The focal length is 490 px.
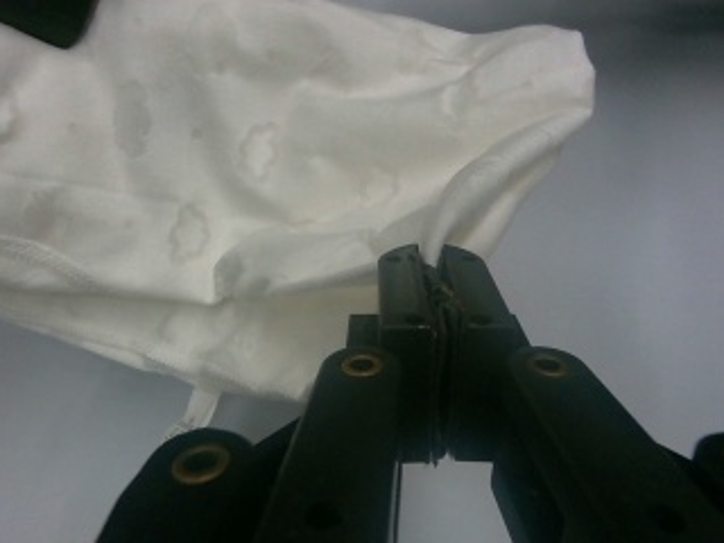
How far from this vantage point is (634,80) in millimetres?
272

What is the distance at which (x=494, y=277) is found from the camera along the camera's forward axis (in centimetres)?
23.2

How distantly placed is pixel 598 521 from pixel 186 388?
21.5 centimetres

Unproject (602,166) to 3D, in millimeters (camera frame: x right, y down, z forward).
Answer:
(125, -55, 249)

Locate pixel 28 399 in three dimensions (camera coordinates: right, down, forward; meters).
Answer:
(-0.163, 0.063, 0.245)

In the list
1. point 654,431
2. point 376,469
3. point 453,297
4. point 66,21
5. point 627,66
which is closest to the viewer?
point 376,469

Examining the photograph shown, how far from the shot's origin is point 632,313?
0.21 meters

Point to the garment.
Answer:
(240, 170)

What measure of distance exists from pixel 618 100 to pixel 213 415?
26.8cm

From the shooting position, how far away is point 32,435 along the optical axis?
0.24 m

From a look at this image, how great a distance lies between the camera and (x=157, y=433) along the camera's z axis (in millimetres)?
226

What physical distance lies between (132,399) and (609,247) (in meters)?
0.24

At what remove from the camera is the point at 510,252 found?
9.30 inches

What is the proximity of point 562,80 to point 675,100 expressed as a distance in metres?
0.18

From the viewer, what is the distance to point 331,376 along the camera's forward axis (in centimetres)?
7.1

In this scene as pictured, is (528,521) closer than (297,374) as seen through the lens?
Yes

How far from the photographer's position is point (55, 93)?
0.450 feet

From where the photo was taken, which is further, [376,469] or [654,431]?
[654,431]
